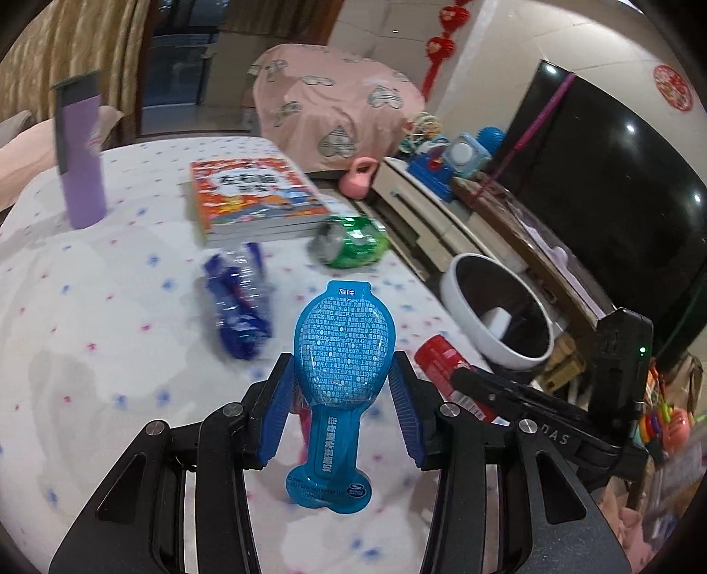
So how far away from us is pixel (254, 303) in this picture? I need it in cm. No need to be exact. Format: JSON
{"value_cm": 20}
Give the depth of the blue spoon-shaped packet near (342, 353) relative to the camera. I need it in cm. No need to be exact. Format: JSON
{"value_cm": 11}
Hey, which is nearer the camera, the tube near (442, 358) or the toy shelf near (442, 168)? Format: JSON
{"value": "tube"}
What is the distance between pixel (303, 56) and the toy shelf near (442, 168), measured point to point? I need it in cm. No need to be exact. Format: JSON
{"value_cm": 126}
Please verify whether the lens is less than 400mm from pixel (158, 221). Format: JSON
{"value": true}
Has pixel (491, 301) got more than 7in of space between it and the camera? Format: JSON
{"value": true}
